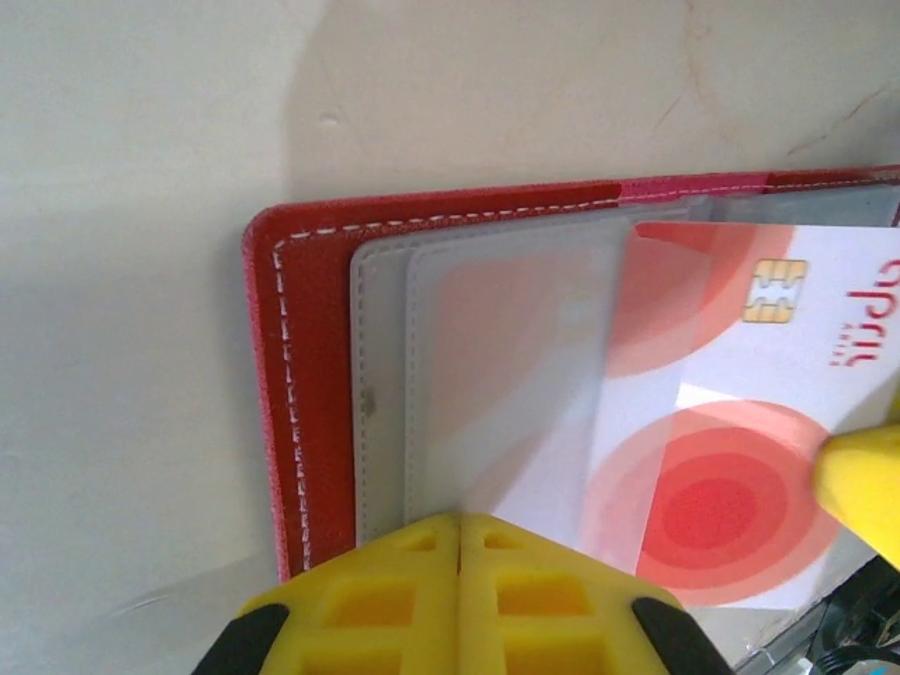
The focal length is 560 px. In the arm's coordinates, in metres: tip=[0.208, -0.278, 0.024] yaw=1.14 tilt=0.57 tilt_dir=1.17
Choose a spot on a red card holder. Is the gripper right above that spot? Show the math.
Red card holder: at (298, 245)
Spot straight below the gripper: (434, 512)
Gap right in the image ≈ -0.019 m
Gap up in the image ≈ 0.054 m
Image right, in the arm's axes = (cos(yaw), sin(yaw)) = (cos(1.14), sin(1.14)) = (0.418, 0.909)
Image up, in the arm's axes = (-sin(yaw), cos(yaw)) = (-0.909, 0.418)
Move = gap right · image right + gap up · image up = -0.019 · (0.418, 0.909) + 0.054 · (-0.909, 0.418) = (-0.057, 0.005) m
Goal = tip + move = (0.208, -0.278) + (-0.057, 0.005) = (0.151, -0.273) m
Distance to move = √((-0.057)² + 0.005²) = 0.057 m
Lined up (within 0.02 m)? 0.057 ≥ 0.02, so no
